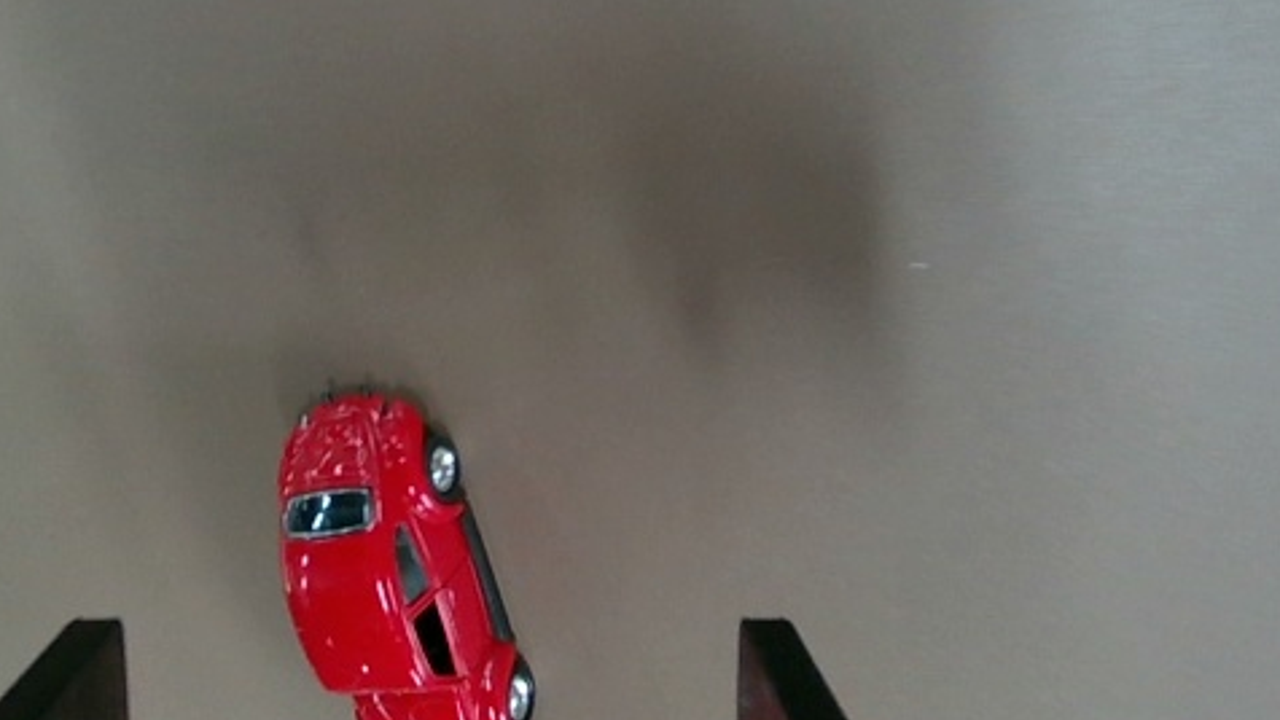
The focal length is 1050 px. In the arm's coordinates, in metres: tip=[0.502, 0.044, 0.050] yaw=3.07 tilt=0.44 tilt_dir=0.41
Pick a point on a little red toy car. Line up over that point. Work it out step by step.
Little red toy car: pixel (399, 616)
Going straight down, the gripper lands at: (567, 459)
Gap right in the picture ≈ -0.027 m
Gap up in the picture ≈ -0.027 m
Picture right, in the arm's axes = (cos(yaw), sin(yaw)) = (cos(3.07), sin(3.07)) = (-0.997, 0.072)
Picture up, in the arm's axes = (-sin(yaw), cos(yaw)) = (-0.072, -0.997)
Move = gap right × picture right + gap up × picture up = -0.027 × (-0.997, 0.072) + (-0.027) × (-0.072, -0.997) = (0.029, 0.025) m
Target = tip + move = (0.502, 0.044) + (0.029, 0.025) = (0.531, 0.069) m
Length of the move = √(0.029² + 0.025²) = 0.038 m
Lined up before moving (within 0.02 m)? 0.038 ≥ 0.02, so no
